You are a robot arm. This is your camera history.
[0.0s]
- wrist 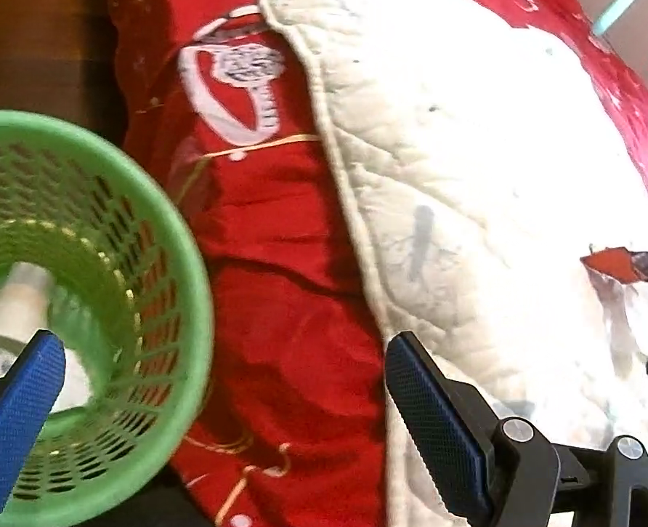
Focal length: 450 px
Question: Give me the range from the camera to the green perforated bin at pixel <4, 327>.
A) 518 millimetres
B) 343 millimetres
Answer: B

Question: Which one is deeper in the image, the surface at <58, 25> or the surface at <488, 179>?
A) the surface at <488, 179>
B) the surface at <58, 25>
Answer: B

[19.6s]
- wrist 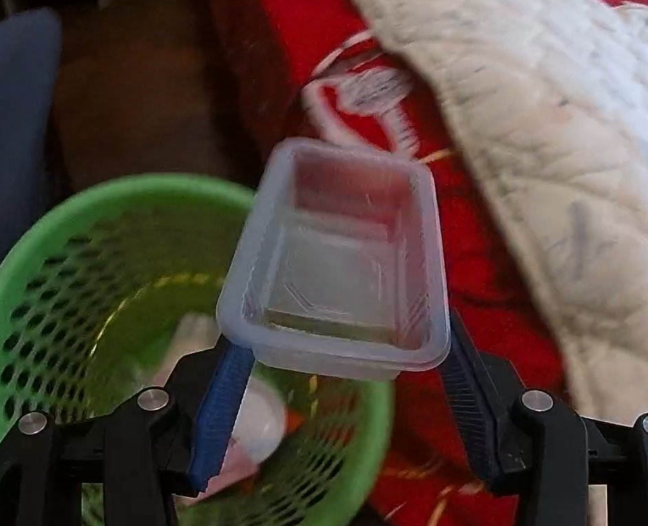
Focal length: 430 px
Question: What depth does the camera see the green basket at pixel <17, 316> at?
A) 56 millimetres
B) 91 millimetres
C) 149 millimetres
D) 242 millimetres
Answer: D

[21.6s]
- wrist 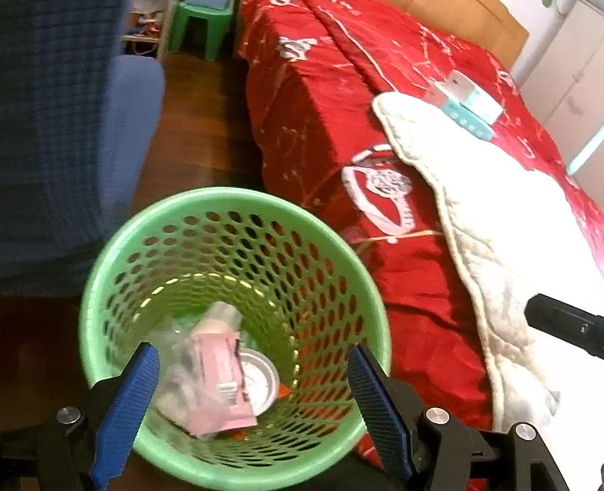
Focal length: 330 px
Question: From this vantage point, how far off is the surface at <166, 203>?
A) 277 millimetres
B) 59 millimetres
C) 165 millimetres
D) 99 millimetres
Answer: A

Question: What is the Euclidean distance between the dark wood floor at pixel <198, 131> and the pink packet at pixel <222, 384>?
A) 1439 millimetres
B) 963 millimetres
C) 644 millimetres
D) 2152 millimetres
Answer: B

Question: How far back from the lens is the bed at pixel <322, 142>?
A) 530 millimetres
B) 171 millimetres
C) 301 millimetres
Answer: A

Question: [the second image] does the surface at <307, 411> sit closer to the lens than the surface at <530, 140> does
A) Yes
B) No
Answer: B

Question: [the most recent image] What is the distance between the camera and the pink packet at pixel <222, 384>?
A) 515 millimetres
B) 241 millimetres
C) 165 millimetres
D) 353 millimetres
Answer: D

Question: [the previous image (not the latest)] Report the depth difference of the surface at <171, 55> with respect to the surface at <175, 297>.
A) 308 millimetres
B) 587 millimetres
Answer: B

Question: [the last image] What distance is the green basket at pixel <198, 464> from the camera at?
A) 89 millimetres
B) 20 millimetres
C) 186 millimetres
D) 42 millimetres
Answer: C

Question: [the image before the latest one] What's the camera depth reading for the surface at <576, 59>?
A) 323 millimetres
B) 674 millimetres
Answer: A

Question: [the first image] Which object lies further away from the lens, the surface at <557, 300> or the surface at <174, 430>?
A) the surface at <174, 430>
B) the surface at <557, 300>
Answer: B

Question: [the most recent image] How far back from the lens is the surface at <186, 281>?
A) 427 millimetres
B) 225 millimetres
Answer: A

